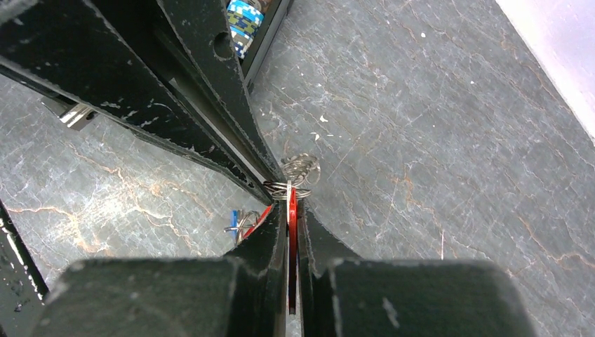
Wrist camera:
Q: I need to know which of the spot at pixel (292, 224) and the spot at pixel (51, 182) is farther from the camera.
A: The spot at pixel (51, 182).
Q: Find the real distance, not the image one, between the spot at pixel (62, 255) and the spot at pixel (51, 182). Answer in inches.
A: Approximately 3.1 in.
Q: depth from camera for the spot at pixel (501, 282)
Answer in inches.
A: Approximately 1.3 in.
